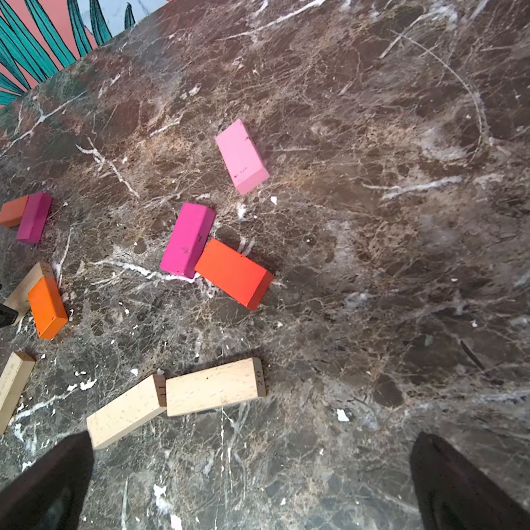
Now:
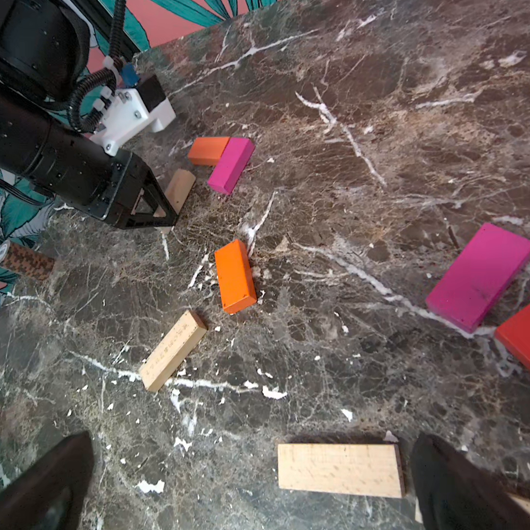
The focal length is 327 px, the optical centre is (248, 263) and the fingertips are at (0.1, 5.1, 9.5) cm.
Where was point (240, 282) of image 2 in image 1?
[48, 310]
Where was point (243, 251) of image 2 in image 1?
[51, 285]
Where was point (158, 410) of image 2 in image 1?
[6, 449]
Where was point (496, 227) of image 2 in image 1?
[191, 204]
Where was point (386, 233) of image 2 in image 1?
[142, 231]
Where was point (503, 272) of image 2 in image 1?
[194, 231]
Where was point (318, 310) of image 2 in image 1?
[109, 306]
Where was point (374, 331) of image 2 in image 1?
[143, 304]
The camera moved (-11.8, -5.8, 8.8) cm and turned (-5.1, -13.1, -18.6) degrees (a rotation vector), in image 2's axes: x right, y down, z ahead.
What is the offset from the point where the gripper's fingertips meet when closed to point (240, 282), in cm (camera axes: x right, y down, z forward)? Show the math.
In image 1: (48, 310)
Lens distortion: small
With the camera's turn undone = (48, 310) rotated by (5.1, 13.1, 18.6) degrees = (139, 230)
Shift in x = 139 - 240 = -101 px
Pixels from centre = 139 - 248 = -109 px
Depth = (focal length · move right - pixels from centre · move ahead) / shift = (327 · (-11.8) - (-109) · 8.8) / (-101) = (-3858.6 - (-959.2)) / (-101) = -2899.4 / (-101) = 28.7 cm
Right of the camera ≈ -0.7 cm
Down from the camera ≈ 1.5 cm
Offset = (right, down, depth) - fingertips = (-0.7, 1.5, 28.7) - (0.1, 5.1, 9.5) = (-0.8, -3.6, 19.2) cm
Between the fingers? no
